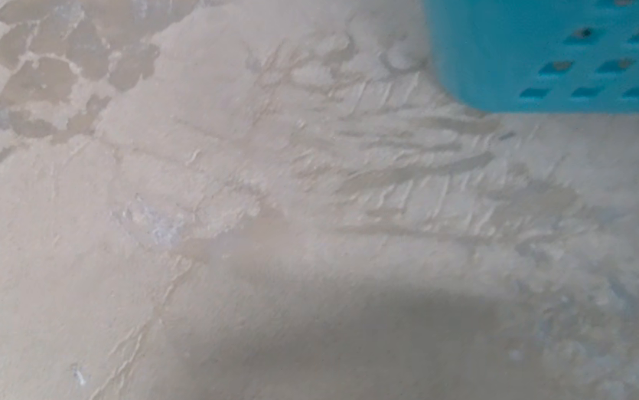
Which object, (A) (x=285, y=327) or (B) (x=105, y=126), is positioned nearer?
(A) (x=285, y=327)

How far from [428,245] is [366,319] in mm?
25

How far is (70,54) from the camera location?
177mm

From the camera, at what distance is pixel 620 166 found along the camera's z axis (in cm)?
15.3

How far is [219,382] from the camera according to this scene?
13.6 cm

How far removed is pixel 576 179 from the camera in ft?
0.499

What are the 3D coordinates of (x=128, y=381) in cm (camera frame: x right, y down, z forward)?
(-5.5, 4.8, 13.6)

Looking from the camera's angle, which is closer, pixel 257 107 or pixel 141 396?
pixel 141 396

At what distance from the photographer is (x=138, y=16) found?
0.180 m

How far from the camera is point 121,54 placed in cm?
17.5

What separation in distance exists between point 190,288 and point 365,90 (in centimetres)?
7.6

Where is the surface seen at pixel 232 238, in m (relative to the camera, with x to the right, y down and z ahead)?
(-0.027, 0.011, 0.150)

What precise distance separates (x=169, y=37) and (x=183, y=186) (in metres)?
0.053

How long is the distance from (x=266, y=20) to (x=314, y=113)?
37mm

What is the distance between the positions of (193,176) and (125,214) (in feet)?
0.080

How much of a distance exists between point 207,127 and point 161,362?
7.0 cm

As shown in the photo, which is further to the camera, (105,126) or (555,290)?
(105,126)

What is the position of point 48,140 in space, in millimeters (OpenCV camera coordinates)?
(-94, -20, 165)

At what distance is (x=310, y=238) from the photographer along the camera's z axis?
14.9cm

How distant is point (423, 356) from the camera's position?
13.7cm

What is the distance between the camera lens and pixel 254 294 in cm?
14.4
